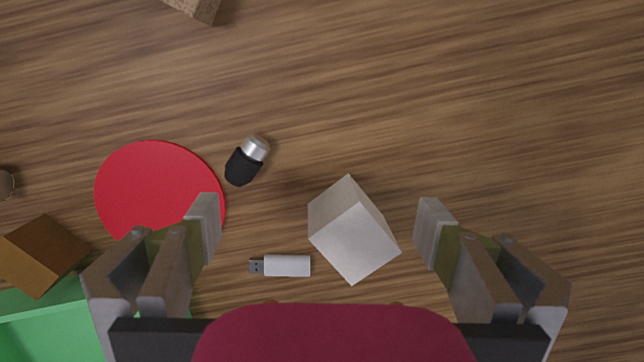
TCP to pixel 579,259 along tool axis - 0.06 metres
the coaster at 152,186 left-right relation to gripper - left
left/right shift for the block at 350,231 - 0.02 metres to the right
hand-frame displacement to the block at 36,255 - 0.19 metres to the left; 0.05 metres down; 0.04 metres forward
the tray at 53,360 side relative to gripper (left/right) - left
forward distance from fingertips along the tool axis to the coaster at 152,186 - 0.07 metres
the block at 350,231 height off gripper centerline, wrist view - 0.02 metres down
